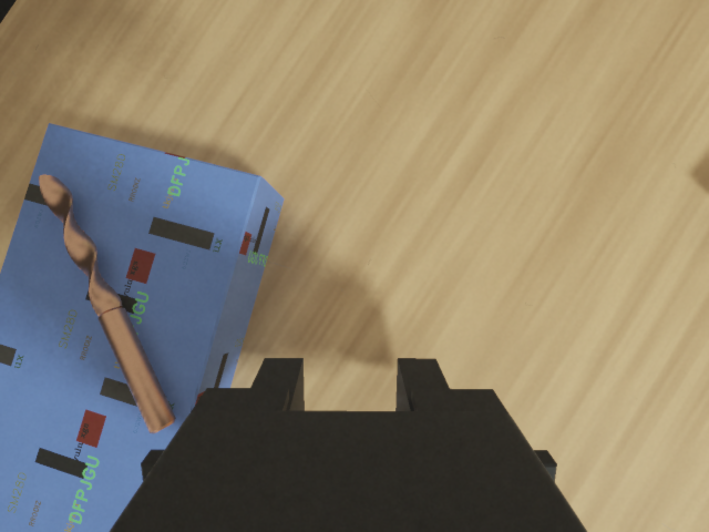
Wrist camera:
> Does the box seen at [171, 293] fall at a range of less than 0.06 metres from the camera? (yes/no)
No.
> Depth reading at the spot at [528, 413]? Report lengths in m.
0.165
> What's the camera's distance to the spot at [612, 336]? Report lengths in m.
0.164
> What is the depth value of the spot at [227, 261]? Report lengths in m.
0.143
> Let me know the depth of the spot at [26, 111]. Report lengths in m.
0.193
